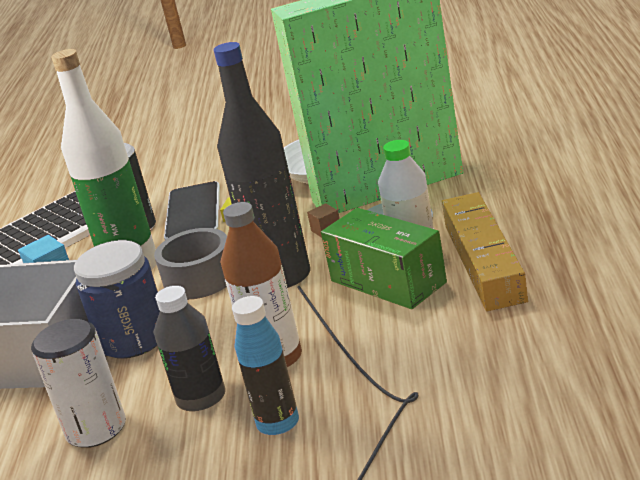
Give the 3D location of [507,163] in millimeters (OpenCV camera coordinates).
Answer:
(259, -106, 1514)

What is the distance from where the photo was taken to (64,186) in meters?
1.730

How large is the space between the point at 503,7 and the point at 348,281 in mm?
965

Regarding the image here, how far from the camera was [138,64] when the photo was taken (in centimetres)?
218.6

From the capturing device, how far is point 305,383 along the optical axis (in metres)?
1.161

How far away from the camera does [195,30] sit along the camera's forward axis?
2.311 meters

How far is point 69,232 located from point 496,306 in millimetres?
652

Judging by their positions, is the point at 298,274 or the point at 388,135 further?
the point at 388,135

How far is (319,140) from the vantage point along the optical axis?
4.672 ft

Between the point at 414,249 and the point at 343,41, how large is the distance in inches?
12.28

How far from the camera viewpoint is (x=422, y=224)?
1.312 m

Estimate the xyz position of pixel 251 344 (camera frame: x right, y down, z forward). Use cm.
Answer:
(-6.5, 10.0, 104.7)

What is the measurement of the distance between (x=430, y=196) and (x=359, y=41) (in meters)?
0.234

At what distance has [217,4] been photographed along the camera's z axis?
8.030ft

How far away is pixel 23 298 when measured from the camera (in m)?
1.354

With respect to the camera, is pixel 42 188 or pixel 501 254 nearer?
pixel 501 254

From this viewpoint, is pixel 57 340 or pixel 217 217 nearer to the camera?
pixel 57 340
